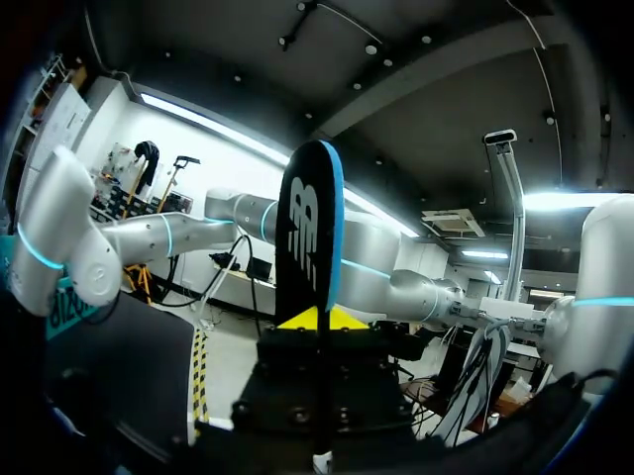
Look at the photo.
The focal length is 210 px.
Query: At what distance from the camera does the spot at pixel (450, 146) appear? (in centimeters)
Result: About 235.3 cm
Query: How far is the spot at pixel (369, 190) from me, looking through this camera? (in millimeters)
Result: About 3515 mm
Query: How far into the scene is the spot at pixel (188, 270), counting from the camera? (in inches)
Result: About 100.4 in
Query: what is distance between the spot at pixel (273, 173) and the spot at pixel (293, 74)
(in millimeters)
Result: About 1576 mm
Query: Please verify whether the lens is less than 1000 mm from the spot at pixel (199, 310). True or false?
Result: False
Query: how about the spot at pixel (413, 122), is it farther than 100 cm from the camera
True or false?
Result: True
